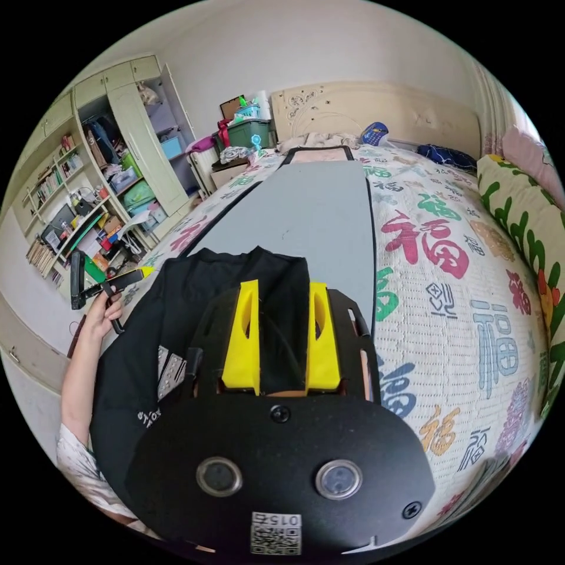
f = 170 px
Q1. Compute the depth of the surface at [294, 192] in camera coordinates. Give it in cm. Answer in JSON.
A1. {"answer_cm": 74.7}

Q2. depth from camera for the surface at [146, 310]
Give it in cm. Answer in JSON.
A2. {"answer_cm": 41.3}

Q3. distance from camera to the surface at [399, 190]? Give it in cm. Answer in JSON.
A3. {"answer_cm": 61.5}

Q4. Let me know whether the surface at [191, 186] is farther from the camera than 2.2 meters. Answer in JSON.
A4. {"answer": true}

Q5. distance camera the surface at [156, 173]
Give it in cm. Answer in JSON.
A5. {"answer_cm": 211.9}

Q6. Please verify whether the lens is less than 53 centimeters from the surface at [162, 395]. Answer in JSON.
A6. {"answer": true}

